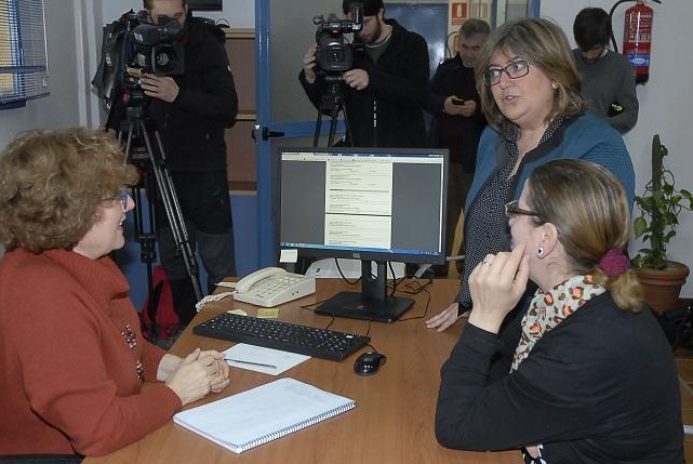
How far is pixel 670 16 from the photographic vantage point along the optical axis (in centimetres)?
423

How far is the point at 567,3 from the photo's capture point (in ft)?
14.0

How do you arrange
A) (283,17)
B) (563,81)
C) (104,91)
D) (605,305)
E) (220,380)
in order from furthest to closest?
(283,17) > (104,91) > (563,81) > (220,380) > (605,305)

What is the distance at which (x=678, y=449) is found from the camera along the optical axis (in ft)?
4.35

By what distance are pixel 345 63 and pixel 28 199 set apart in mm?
1875

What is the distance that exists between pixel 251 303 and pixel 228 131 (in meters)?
2.34

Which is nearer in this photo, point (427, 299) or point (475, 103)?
point (427, 299)

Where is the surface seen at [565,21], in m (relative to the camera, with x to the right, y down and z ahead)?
(1.30, -1.25, 4.28)

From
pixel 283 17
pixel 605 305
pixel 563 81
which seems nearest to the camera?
pixel 605 305

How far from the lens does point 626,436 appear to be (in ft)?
4.18

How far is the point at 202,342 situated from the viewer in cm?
181

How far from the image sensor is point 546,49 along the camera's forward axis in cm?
189

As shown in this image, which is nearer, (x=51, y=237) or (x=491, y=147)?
(x=51, y=237)

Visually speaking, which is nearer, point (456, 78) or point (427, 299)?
point (427, 299)

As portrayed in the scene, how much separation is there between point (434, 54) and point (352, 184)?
5.46 m

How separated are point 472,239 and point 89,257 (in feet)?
3.40

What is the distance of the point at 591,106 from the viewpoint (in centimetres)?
399

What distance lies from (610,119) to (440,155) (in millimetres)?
2519

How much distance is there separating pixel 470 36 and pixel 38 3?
2.32 m

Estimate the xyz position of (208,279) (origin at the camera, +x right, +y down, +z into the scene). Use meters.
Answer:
(-0.70, 0.24, 3.68)

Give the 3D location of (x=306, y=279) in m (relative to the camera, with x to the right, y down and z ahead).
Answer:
(-0.12, 0.14, 2.20)

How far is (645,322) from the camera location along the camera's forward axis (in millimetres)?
1277

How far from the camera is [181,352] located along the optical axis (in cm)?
175
